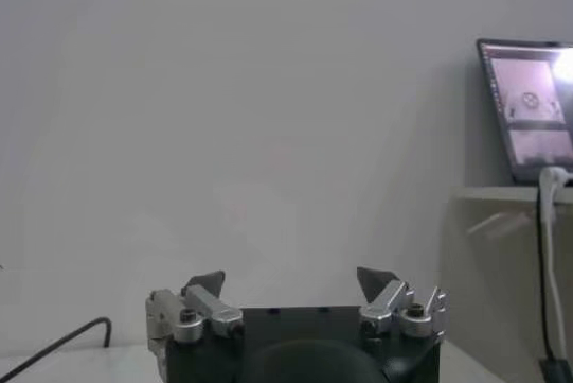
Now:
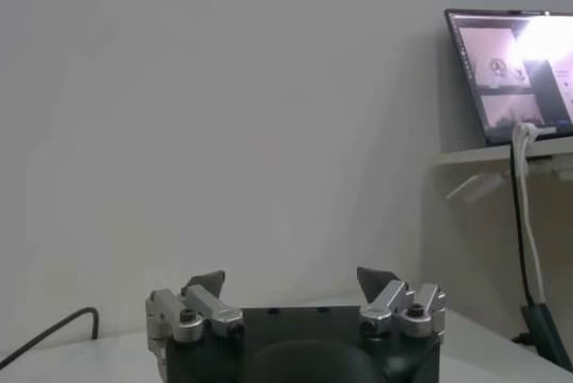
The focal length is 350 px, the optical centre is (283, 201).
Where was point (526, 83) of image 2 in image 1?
[560, 119]
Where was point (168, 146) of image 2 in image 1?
[190, 166]
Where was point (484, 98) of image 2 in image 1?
[513, 133]
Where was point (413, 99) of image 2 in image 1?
[439, 129]
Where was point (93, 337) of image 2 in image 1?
[105, 346]
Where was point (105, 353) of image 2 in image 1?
[116, 361]
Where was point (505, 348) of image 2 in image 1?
out of view
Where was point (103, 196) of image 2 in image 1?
[124, 211]
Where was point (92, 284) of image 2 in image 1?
[108, 295]
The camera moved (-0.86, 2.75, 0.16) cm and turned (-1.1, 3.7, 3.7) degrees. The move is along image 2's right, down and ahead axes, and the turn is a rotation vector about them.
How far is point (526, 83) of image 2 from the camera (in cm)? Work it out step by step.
Match in image 1: (560, 119)
Lens distortion: small
Corrected for the turn = (560, 119) rotated by (1.1, -3.7, -3.7) degrees = (521, 100)
Parallax in y = 100 - 83 = 17 px
Pixels from centre = 100 - 201 = -101 px
Depth = (focal length * move down - pixels from centre * move ahead) / parallax = (350 * 2.75 - (-101) * 0.16) / 17 = (962.5 - (-16.16)) / 17 = 978.66 / 17 = 57.6 cm
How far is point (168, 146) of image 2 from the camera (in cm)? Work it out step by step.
Match in image 1: (190, 166)
Lens distortion: small
Corrected for the turn = (190, 166) rotated by (1.1, -3.7, -3.7) degrees = (163, 165)
Parallax in y = 165 - 146 = 19 px
Pixels from centre = 165 - 201 = -36 px
Depth = (focal length * move down - pixels from centre * move ahead) / parallax = (350 * 2.75 - (-36) * 0.16) / 19 = (962.5 - (-5.76)) / 19 = 968.26 / 19 = 51.0 cm
